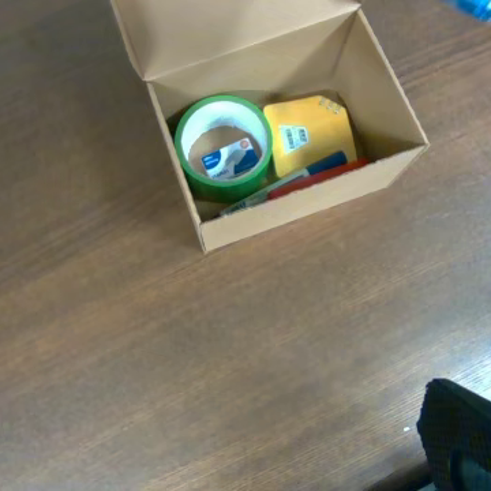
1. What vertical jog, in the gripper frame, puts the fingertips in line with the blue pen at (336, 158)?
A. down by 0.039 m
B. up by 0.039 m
A.
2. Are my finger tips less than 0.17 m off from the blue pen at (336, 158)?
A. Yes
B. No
B.
